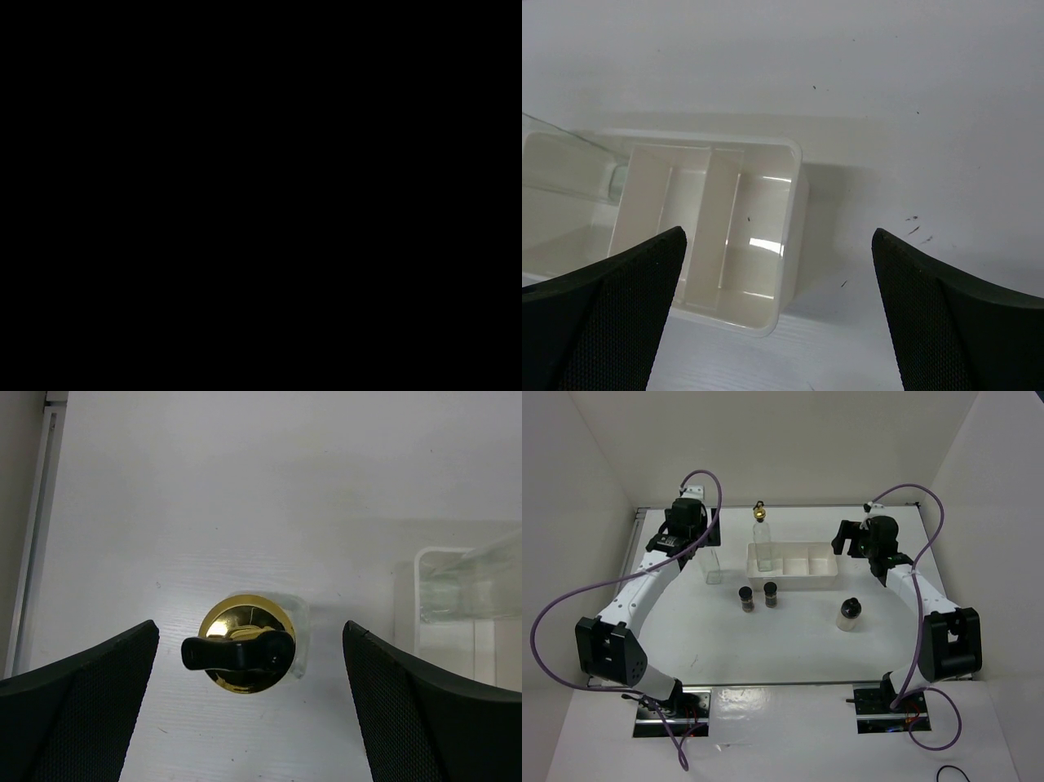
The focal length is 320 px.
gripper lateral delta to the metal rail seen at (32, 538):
29.9 centimetres left.
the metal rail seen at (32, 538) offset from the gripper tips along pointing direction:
23.6 centimetres.
